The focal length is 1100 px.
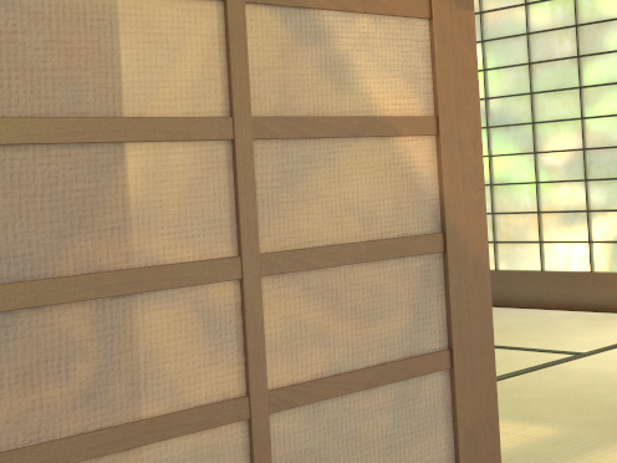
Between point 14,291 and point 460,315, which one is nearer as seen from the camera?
point 14,291

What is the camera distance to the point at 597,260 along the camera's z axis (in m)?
5.22

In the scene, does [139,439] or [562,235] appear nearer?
[139,439]

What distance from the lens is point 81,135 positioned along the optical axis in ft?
4.26

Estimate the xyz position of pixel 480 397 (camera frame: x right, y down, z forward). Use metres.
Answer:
(0.27, 0.26, 1.74)

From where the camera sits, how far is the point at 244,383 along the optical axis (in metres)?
1.46

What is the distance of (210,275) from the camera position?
142 cm

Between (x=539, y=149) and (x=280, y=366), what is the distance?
4.15 meters

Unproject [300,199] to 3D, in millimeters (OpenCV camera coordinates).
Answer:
(-10, -44, 1518)

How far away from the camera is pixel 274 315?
1487 millimetres

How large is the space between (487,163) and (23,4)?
4.61 metres

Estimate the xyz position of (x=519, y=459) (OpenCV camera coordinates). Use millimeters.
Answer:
(503, 545, 2626)

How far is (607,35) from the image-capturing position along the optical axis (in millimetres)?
5067

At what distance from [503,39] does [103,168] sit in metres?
4.49

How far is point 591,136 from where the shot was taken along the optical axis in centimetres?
518

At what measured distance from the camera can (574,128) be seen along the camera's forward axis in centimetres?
526

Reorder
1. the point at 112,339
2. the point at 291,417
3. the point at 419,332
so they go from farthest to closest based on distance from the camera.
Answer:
the point at 419,332 > the point at 291,417 > the point at 112,339

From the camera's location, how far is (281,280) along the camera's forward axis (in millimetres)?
1496

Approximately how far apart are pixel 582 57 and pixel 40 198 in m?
4.31

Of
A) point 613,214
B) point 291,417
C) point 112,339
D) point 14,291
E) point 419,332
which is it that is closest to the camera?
point 14,291

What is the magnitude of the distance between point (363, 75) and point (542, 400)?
1928mm

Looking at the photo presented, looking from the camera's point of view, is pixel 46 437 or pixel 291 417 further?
pixel 291 417

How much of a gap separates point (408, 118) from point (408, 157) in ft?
0.19
